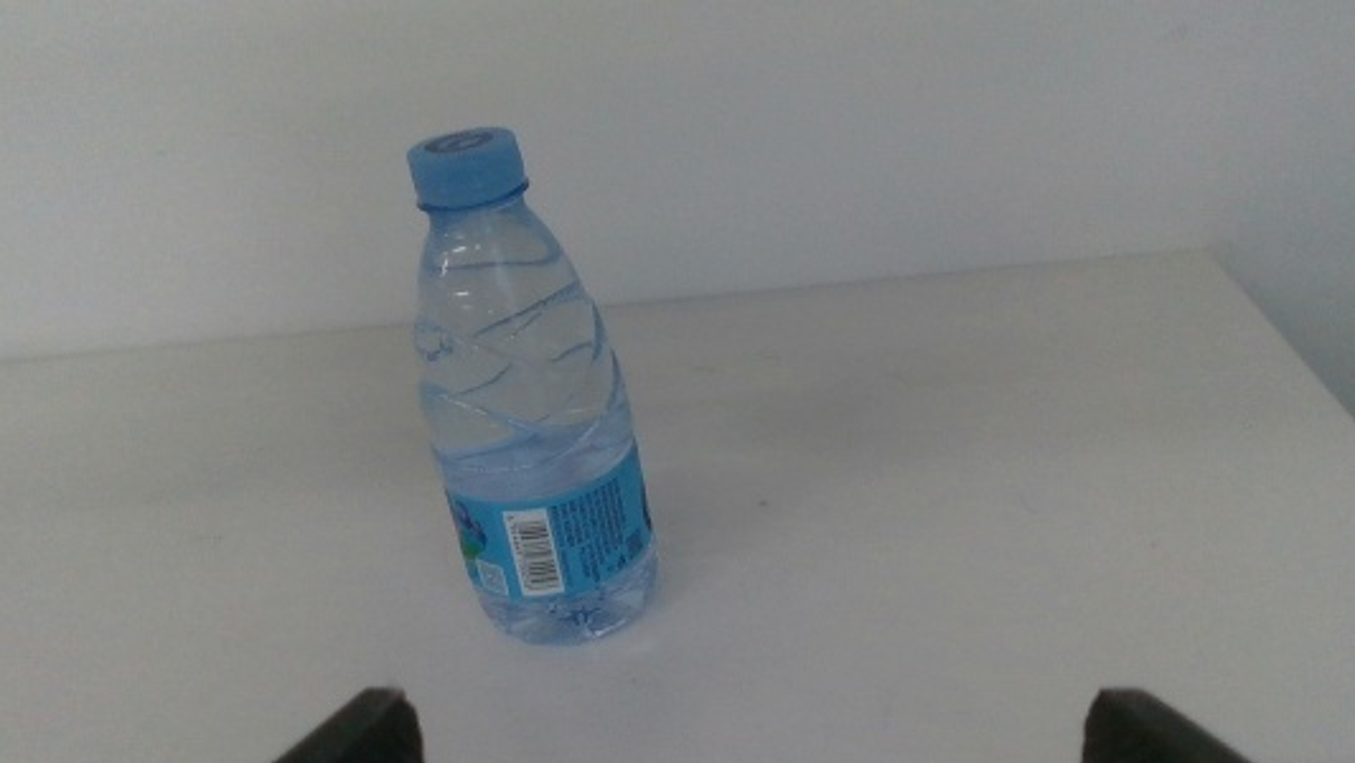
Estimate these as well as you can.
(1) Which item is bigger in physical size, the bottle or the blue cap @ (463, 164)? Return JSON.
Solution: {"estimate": "bottle"}
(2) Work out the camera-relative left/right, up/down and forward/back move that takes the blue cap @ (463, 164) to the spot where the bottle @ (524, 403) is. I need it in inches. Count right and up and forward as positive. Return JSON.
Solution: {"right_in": 0.5, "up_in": -2.5, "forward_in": 1.0}
